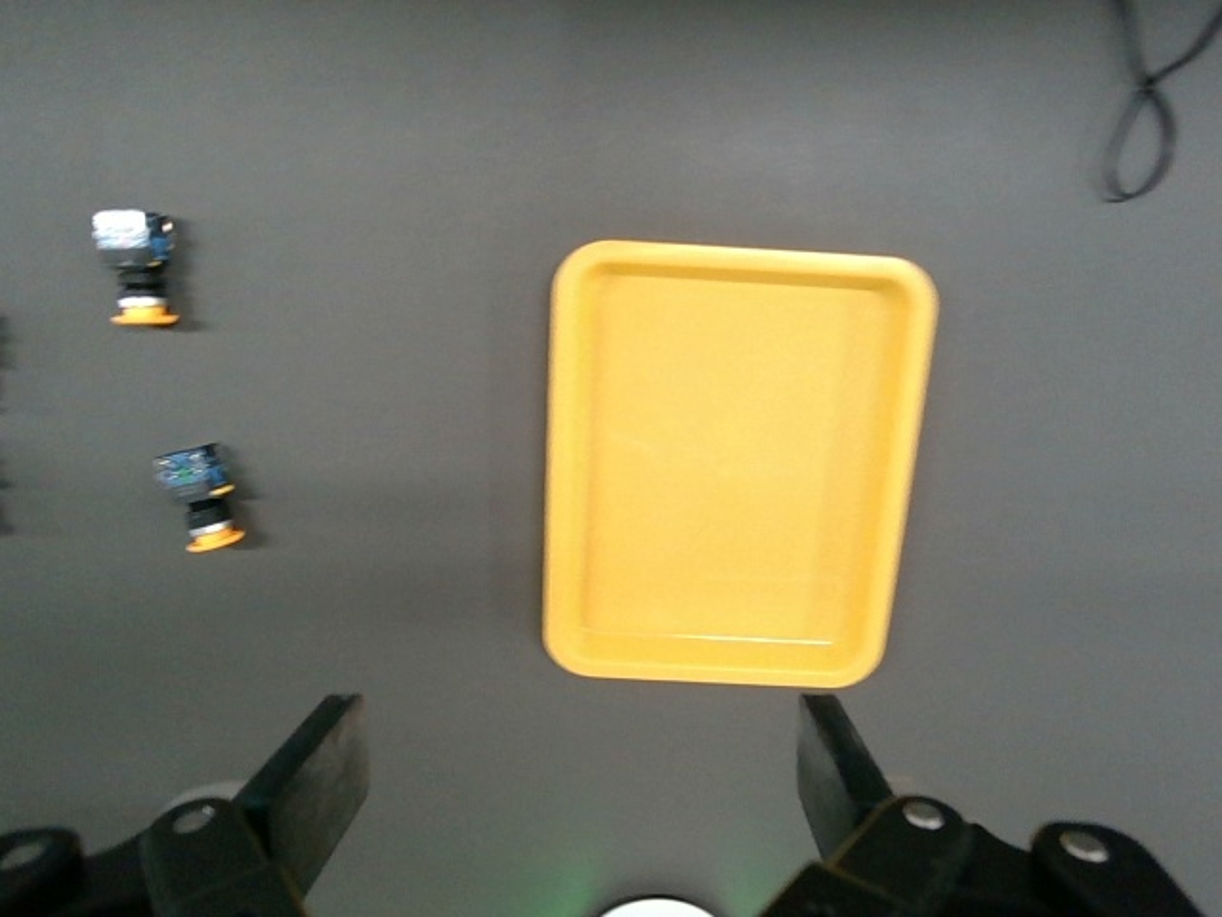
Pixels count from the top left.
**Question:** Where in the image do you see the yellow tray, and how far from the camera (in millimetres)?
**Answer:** (734, 461), 569 millimetres

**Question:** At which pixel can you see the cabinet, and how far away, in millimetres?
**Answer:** I can't find the cabinet in this picture.

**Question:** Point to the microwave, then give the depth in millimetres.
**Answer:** No microwave in view, so I can't say.

